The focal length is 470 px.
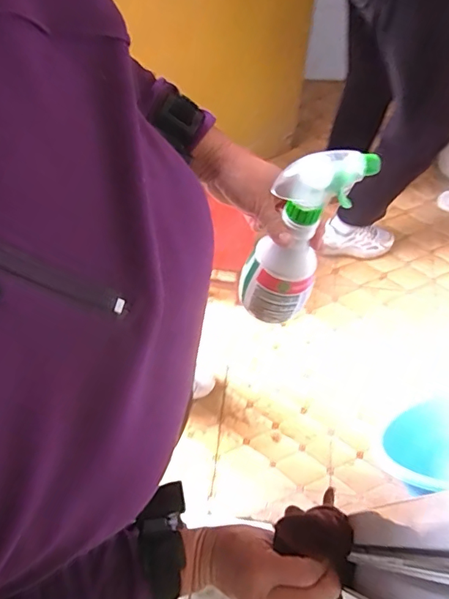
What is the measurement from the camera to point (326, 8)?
1.580 metres

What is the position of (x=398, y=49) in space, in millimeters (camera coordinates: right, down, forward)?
(342, -491, 932)

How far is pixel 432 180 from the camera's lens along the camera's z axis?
165.0cm

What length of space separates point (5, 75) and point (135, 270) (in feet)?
0.325

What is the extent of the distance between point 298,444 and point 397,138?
81.2cm

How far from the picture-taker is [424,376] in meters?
1.347

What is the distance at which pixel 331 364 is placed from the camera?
1.365 meters

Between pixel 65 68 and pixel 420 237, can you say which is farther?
pixel 420 237

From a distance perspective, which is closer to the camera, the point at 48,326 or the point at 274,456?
the point at 48,326

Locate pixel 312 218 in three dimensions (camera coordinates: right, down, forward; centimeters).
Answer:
(8.0, -7.3, 43.1)

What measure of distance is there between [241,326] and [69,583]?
1076 mm

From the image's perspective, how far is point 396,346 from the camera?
1385 mm

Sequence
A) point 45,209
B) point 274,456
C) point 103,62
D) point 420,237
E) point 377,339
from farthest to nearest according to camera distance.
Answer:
point 420,237 > point 377,339 > point 274,456 > point 103,62 > point 45,209

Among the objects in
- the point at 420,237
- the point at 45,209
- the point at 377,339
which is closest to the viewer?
the point at 45,209

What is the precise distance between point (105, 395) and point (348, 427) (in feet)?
3.797

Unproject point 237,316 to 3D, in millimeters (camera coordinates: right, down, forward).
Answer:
(40, 51, 1427)

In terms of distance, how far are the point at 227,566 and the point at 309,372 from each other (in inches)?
39.40

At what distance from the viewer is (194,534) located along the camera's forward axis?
42.2 cm

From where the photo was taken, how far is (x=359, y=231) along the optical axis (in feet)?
4.650

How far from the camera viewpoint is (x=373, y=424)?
1.277 meters

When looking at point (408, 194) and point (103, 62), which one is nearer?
point (103, 62)

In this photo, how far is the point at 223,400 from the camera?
133.1 centimetres

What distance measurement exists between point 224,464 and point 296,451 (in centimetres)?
19.8
